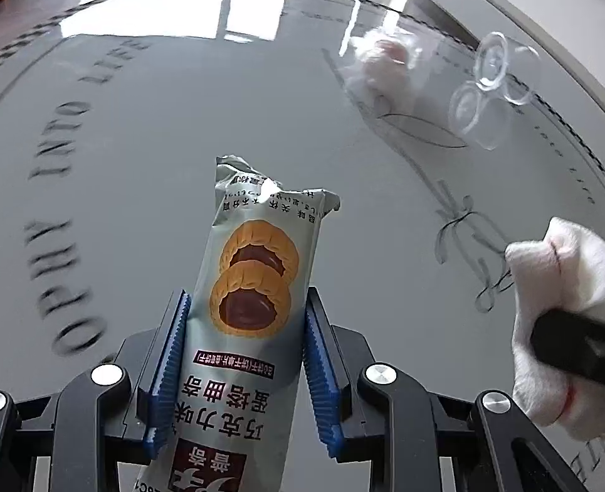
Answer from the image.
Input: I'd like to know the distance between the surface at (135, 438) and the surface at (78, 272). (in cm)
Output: approximately 13.6 cm
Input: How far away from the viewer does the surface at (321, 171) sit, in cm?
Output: approximately 25.7 cm
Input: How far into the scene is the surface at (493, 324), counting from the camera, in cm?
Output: approximately 22.4 cm
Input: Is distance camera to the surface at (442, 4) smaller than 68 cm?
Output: no
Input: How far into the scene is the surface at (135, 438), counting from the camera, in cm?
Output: approximately 6.1 cm
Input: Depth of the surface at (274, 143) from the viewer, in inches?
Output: approximately 10.3 in
